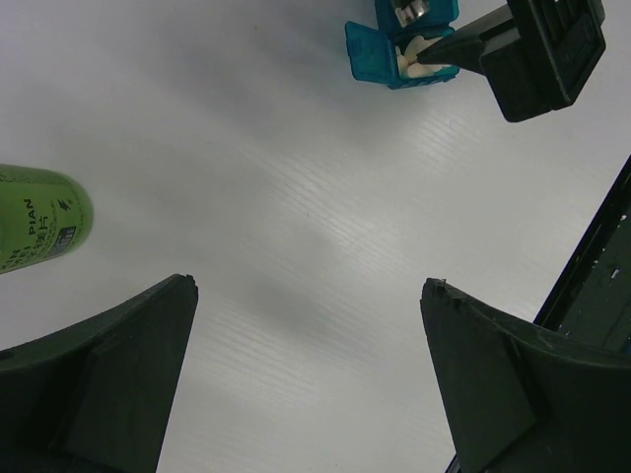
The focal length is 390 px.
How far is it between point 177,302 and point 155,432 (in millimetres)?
40

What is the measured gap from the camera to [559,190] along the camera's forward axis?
0.261 metres

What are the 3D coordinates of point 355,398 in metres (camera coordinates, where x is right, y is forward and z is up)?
(0.026, 0.255, -0.106)

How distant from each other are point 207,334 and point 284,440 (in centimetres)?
8.8

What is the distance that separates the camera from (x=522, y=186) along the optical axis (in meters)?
0.257

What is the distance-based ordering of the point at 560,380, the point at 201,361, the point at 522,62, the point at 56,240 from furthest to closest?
the point at 201,361 > the point at 56,240 > the point at 522,62 > the point at 560,380

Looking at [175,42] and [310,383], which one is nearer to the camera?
[175,42]

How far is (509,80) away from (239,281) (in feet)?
0.584

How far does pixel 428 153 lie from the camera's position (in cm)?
24.5

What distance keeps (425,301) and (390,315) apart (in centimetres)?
11.1

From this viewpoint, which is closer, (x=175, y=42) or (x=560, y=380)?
(x=560, y=380)

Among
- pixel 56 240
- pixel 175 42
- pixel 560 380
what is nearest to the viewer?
pixel 560 380

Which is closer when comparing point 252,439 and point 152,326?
point 152,326

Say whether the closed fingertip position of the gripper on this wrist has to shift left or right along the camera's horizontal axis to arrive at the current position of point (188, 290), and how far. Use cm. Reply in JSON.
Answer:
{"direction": "left", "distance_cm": 4.4}

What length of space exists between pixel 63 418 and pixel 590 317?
0.318 metres

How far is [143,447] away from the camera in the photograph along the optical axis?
10.4 centimetres

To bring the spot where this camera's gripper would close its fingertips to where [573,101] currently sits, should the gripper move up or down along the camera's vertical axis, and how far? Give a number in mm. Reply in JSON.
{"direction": "up", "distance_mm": 56}

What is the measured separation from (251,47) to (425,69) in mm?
100

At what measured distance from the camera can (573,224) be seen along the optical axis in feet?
0.871

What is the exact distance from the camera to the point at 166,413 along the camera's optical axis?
0.397ft

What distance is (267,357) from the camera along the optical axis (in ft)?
0.799

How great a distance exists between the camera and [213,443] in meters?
0.244

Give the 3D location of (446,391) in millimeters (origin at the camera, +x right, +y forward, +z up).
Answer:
(41, 123, -49)

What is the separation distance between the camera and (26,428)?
0.205 feet

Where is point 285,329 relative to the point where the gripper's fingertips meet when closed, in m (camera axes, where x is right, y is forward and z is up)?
(-0.016, 0.094, -0.039)

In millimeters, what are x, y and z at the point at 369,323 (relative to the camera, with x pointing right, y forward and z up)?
(34, 251, -55)

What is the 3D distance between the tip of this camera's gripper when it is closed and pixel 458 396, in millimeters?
65
